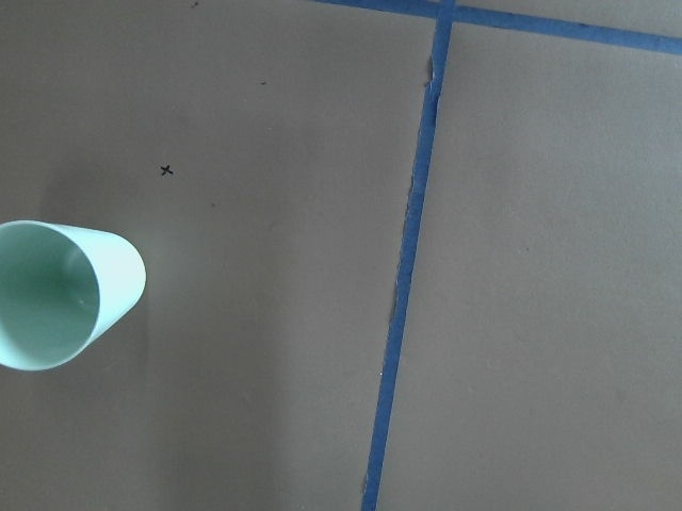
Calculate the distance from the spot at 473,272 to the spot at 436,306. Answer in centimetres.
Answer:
About 3.3cm apart.
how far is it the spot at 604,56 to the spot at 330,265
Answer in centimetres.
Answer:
About 22.1cm apart.
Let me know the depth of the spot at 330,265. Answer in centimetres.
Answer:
32.6cm, roughly.
